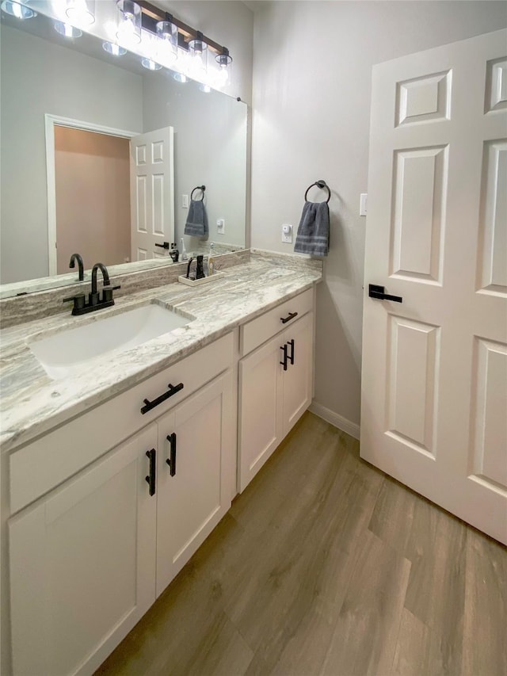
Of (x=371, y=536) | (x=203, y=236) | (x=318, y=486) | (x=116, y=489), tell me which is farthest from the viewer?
(x=203, y=236)

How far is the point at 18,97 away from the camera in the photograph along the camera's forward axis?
1240 mm

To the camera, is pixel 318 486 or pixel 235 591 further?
pixel 318 486

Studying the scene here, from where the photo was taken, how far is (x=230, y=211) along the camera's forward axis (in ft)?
7.67

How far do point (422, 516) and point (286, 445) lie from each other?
770 mm

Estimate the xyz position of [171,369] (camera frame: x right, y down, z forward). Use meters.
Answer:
(-0.24, 0.09, 1.09)

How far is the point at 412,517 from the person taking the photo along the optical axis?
165 centimetres

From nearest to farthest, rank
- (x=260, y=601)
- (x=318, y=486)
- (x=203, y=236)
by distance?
1. (x=260, y=601)
2. (x=318, y=486)
3. (x=203, y=236)

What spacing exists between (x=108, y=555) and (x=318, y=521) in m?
0.97

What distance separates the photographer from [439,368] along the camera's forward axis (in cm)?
160

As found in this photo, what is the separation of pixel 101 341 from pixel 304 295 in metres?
1.12

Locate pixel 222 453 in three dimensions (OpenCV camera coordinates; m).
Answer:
(-0.12, 0.45, 1.42)

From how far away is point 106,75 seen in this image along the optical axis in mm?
1493

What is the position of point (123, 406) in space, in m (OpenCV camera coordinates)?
(-0.33, 0.18, 0.94)

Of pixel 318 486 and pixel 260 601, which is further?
pixel 318 486

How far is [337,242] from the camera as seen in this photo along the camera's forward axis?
2.07m

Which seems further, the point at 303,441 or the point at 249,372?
the point at 303,441

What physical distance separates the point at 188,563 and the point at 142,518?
520 millimetres

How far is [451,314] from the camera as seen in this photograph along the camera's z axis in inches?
59.8

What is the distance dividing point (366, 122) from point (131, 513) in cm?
200

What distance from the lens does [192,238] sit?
2.08 metres

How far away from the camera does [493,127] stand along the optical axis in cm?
131

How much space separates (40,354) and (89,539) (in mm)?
576
